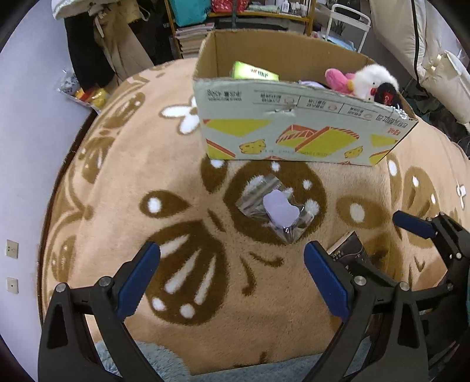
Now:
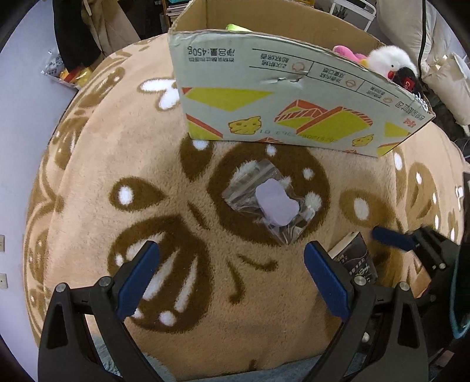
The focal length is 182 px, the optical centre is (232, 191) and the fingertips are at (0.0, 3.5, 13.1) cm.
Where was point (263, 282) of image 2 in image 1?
[272, 276]
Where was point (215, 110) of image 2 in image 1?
[228, 136]
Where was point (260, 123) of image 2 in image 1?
[264, 144]
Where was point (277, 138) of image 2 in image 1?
[279, 156]
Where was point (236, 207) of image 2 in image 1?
[247, 214]
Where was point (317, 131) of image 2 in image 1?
[312, 148]
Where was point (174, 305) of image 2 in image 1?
[194, 298]
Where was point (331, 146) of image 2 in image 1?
[327, 159]
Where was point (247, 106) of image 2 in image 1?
[253, 132]
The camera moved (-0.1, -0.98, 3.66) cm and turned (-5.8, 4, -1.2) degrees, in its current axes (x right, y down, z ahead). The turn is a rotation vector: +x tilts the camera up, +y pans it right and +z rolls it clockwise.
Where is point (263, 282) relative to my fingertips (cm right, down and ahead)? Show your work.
Same point in image 1: (272, 276)
Lens distortion: significant, but it mostly cancels in the depth
Without the rotation = (272, 276) rotated by (5.8, -4, 1.2) degrees = (256, 254)
Disparity in y = 254 - 282 = -28 px
Pixels from centre = 254 - 191 = 63 px
Depth = (focal length * move down - pixels from centre * move ahead) / disparity = (182 * (-0.98) - 63 * 3.66) / (-28) = (-178.36 - 230.58) / (-28) = -408.94 / (-28) = 14.6 cm
Right of the camera ≈ 2.8 cm
Down from the camera ≈ 8.1 cm
From the fingertips = (right, down, depth) - fingertips = (2.8, 8.1, 14.6) - (0.0, 3.5, 13.1) = (2.8, 4.6, 1.5) cm
Would the fingertips close on that exact spot? no
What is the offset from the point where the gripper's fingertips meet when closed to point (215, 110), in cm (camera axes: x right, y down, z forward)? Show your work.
Same point in image 1: (228, 136)
Lens distortion: small
Without the rotation = (228, 136) rotated by (5.8, -4, 1.2) degrees = (216, 115)
Disparity in y = 115 - 110 = 5 px, too small to triangulate
Estimated depth ≈ 12.5 cm
Right of the camera ≈ -1.3 cm
Down from the camera ≈ -6.0 cm
From the fingertips = (right, down, depth) - fingertips = (-1.3, -6.0, 12.5) - (0.0, 3.5, 13.1) = (-1.3, -9.5, -0.6) cm
Would the fingertips close on that exact spot? no
